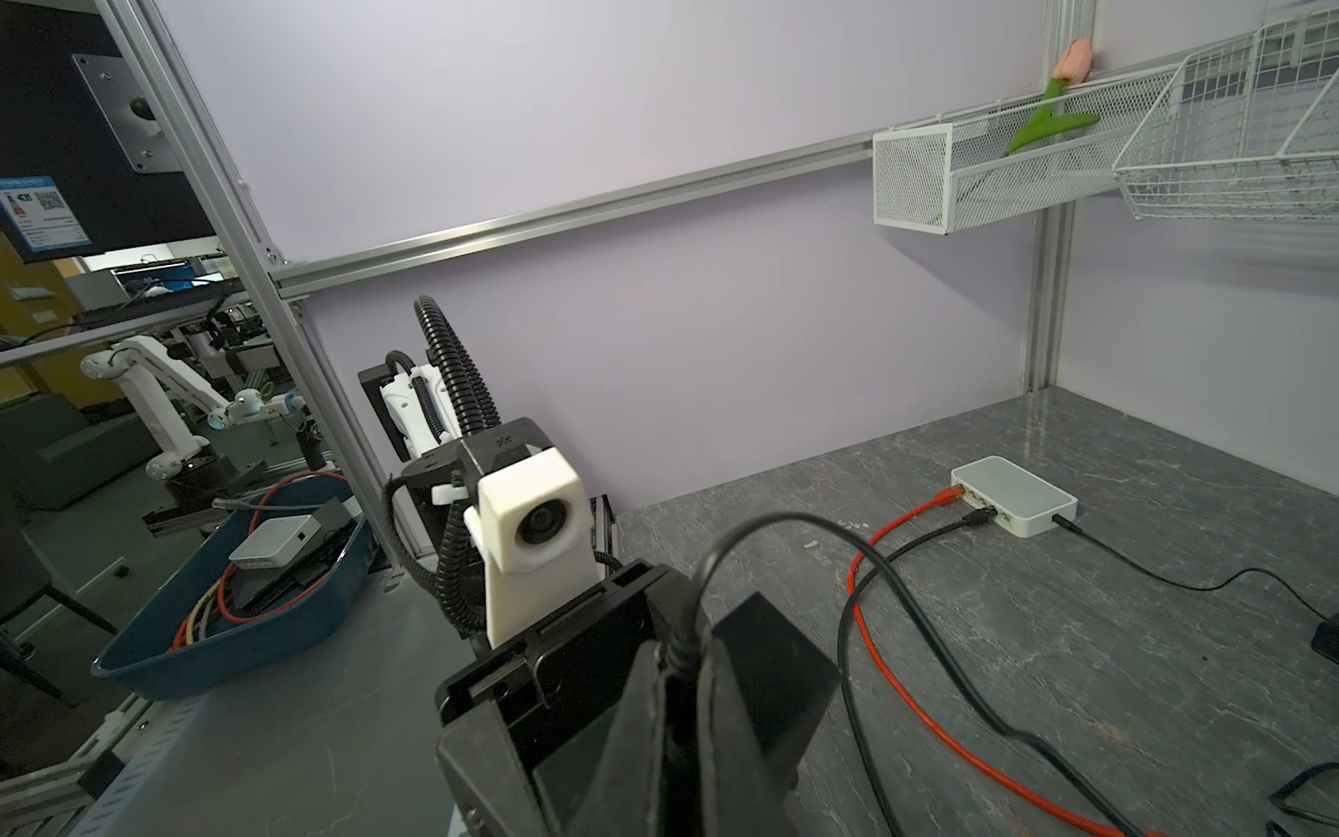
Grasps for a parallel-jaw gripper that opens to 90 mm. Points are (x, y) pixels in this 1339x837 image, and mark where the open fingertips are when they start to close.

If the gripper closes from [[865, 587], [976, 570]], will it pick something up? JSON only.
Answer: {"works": false, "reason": "finger_hits_object"}

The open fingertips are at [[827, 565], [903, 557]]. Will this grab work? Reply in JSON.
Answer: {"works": true}

